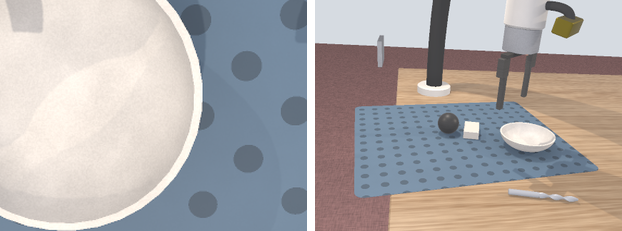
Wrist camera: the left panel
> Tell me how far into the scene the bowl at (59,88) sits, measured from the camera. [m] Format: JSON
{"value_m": 0.223}
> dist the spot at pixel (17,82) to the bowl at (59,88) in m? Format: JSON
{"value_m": 0.017}
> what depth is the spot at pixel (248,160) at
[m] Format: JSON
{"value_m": 0.234}
